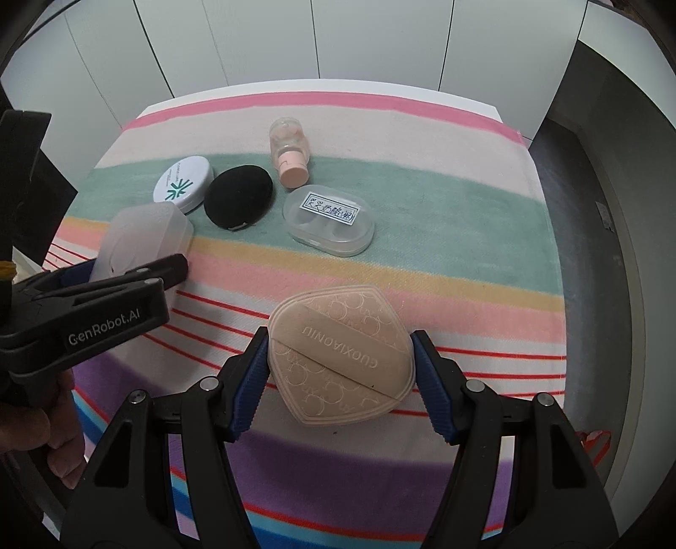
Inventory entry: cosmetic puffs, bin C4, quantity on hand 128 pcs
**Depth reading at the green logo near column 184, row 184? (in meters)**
0.171

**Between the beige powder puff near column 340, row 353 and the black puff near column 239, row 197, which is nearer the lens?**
beige powder puff

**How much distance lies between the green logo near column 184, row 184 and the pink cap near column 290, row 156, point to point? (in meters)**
0.089

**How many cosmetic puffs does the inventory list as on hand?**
The inventory lists 128 pcs on hand.

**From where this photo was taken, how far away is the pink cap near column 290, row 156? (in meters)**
0.164

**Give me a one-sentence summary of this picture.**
A black gripper holds a beige puff over a table with a striped cloth, where a few small containers, a black puff and a little bottle sit, while another gripper labelled GenRobot.AI reaches in from the left.

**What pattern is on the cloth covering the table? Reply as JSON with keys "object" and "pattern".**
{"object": "tablecloth", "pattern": "multicoloured stripes"}

